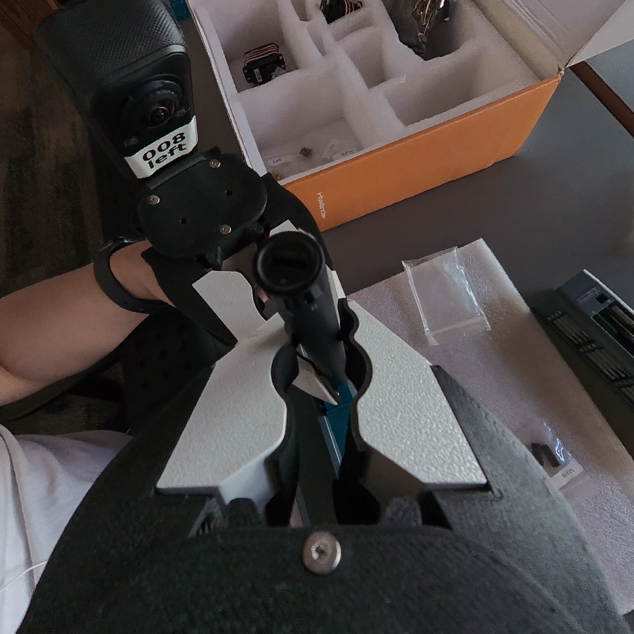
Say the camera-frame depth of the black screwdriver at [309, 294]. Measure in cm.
8.3 centimeters.
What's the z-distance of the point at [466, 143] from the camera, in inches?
12.0 inches.
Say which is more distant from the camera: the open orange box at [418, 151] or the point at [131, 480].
The open orange box at [418, 151].
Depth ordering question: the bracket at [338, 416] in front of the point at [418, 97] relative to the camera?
Yes.
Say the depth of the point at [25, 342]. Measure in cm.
30.9 centimeters.
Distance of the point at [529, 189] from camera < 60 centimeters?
Yes.
